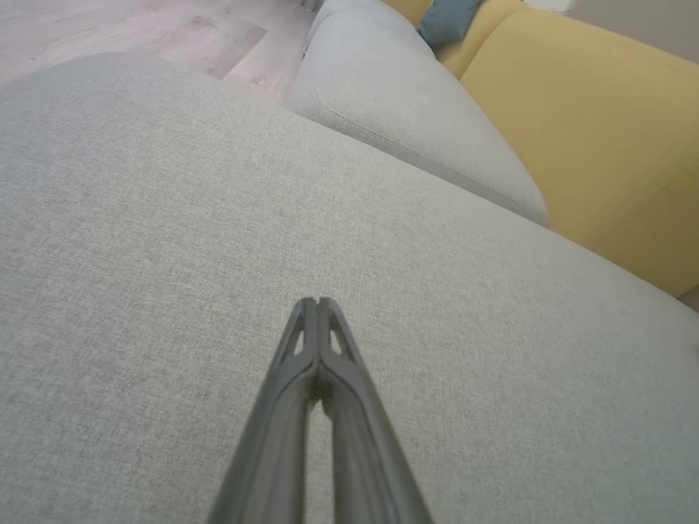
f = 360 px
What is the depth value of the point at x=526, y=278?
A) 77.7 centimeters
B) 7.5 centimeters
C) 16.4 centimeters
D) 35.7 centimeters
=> D)
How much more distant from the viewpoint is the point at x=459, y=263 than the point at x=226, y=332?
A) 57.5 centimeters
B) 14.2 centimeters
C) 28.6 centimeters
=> B)
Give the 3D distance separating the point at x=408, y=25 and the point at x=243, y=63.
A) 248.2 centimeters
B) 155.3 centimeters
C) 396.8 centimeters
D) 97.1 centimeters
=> D)
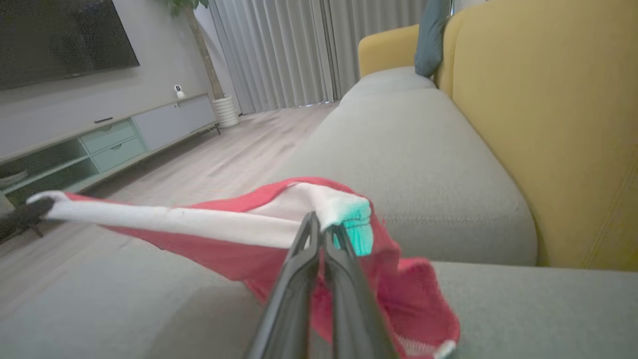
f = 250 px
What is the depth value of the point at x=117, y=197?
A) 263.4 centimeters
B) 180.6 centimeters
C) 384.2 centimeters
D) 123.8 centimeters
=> B)
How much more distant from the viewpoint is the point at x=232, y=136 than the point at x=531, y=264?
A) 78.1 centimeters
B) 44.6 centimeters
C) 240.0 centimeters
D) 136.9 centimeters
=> C)
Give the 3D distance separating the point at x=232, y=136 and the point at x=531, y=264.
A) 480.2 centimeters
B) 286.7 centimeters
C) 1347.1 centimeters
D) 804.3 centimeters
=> B)
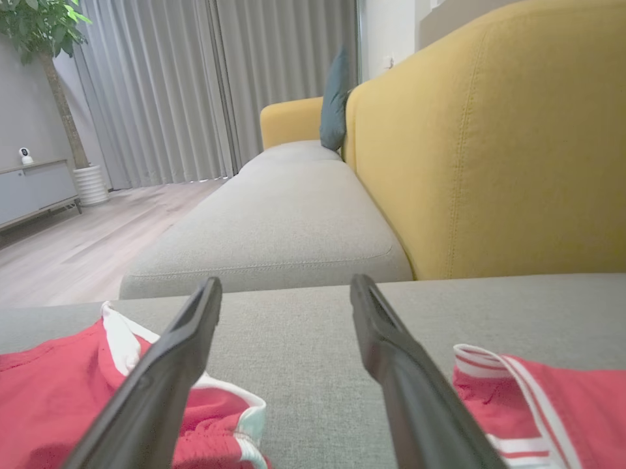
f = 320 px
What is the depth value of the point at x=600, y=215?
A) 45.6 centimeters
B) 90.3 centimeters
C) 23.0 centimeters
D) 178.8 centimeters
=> A)
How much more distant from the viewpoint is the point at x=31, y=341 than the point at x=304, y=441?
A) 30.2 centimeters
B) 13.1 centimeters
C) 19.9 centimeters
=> B)
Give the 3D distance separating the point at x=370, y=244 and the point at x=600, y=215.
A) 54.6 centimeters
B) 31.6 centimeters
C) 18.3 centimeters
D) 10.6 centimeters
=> B)
